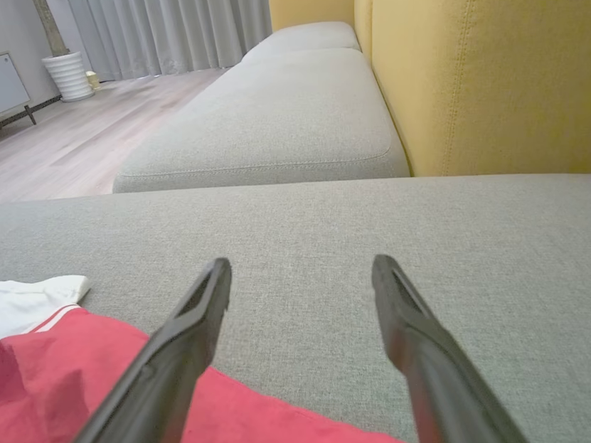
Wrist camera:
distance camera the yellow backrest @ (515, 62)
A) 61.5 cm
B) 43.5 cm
B) 43.5 cm
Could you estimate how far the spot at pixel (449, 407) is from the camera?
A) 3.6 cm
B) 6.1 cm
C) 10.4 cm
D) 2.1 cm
B) 6.1 cm
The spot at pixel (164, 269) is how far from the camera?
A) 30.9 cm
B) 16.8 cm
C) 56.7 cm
A) 30.9 cm
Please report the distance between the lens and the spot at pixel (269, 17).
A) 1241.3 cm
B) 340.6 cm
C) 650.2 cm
B) 340.6 cm
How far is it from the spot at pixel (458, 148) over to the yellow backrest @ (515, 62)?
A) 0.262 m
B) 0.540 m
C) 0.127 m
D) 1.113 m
C) 0.127 m
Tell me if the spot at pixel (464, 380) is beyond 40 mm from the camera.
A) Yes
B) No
A) Yes
